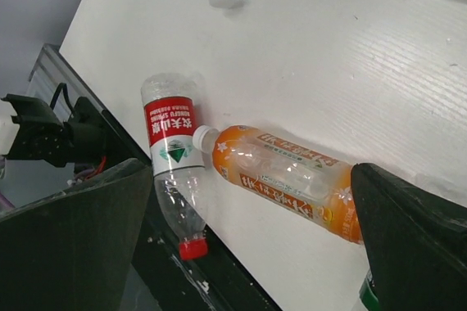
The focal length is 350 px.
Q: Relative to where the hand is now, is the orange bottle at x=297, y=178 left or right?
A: right
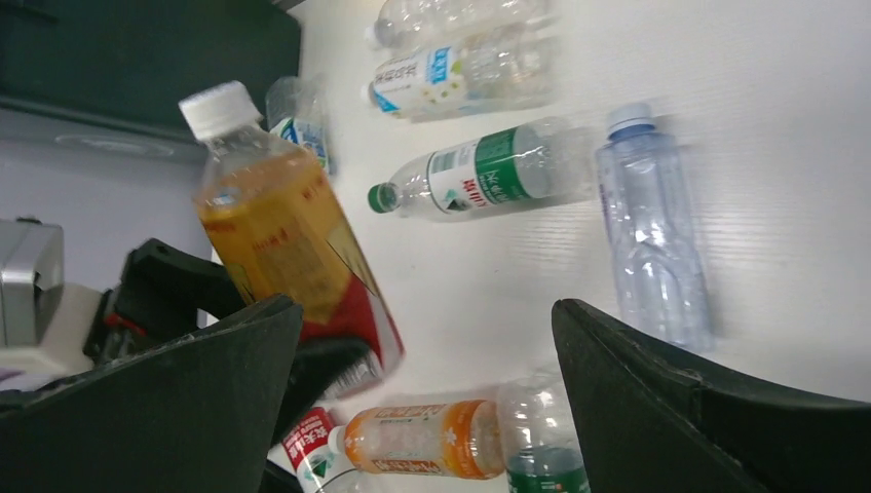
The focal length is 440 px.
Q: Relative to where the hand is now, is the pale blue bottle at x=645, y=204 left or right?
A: right
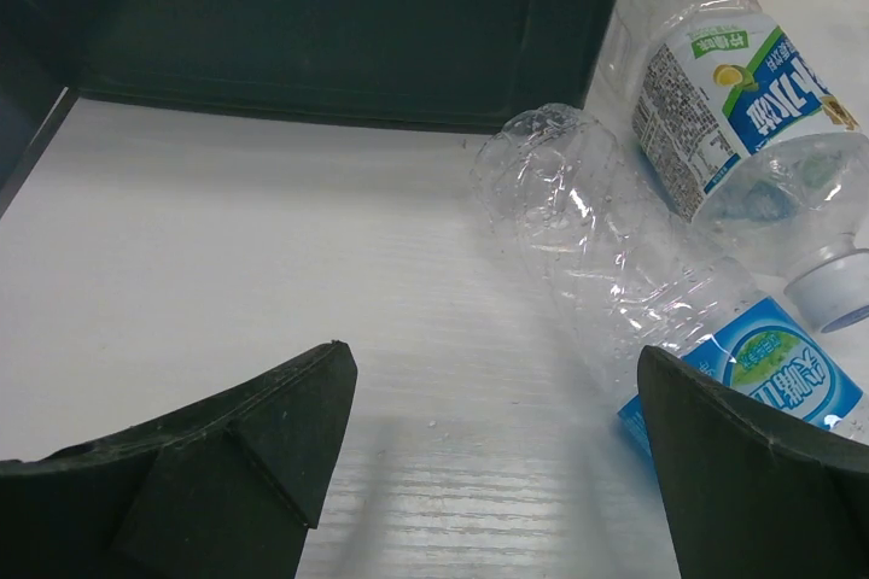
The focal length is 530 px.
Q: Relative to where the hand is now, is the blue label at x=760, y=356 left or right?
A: right
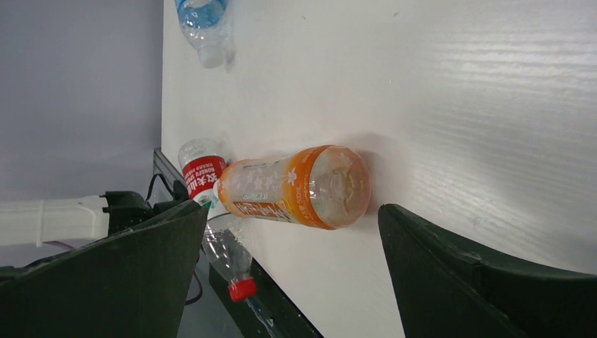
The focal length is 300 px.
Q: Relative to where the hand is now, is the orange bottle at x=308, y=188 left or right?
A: right
